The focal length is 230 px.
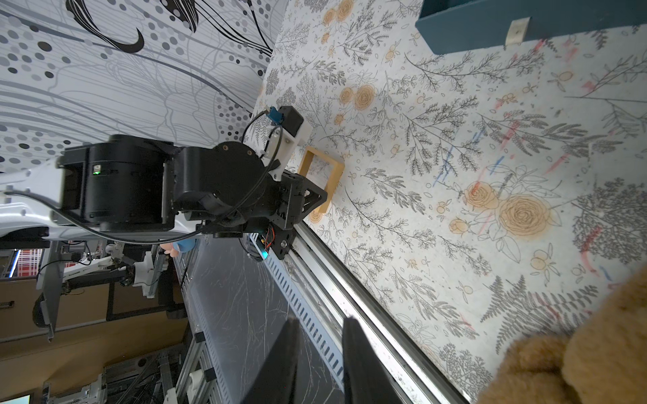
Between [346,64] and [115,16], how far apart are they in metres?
0.47

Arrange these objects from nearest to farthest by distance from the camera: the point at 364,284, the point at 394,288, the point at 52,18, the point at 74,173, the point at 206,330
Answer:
the point at 74,173 → the point at 394,288 → the point at 364,284 → the point at 52,18 → the point at 206,330

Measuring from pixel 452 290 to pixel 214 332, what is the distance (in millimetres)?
673

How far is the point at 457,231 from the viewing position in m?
0.26

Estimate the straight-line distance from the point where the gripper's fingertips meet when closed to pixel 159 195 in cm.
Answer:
21.3

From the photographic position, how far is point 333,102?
421 millimetres

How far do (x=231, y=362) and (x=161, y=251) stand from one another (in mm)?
788

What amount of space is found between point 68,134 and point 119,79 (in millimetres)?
158

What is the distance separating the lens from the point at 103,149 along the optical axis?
0.20 m

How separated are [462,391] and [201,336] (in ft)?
2.42

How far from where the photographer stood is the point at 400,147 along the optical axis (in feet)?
1.06

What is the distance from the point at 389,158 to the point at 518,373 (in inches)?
9.89

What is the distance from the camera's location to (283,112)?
0.30 m

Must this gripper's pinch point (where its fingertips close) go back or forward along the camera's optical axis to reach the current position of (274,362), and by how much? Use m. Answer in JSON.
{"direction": "back", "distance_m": 0.026}

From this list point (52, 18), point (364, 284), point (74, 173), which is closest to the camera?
point (74, 173)

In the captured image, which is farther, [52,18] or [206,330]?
[206,330]

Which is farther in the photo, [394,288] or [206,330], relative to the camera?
[206,330]

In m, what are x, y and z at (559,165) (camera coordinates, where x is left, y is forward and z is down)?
(-0.224, 0.212, -0.032)

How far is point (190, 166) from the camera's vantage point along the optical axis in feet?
0.65

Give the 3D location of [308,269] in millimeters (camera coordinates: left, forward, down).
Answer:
(23, 428, 119)

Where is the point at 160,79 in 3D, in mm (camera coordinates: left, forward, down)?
(385, 545, -276)

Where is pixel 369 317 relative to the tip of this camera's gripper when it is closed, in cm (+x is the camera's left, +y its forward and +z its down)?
(-7.1, 23.6, 10.7)

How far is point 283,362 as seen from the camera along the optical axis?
0.226ft

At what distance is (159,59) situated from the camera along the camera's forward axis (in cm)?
52.5

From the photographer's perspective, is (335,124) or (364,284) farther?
(335,124)

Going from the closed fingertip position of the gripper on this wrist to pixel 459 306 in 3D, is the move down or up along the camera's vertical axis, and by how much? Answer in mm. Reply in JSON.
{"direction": "down", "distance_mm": 60}

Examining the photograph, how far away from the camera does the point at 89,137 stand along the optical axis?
1.716 feet
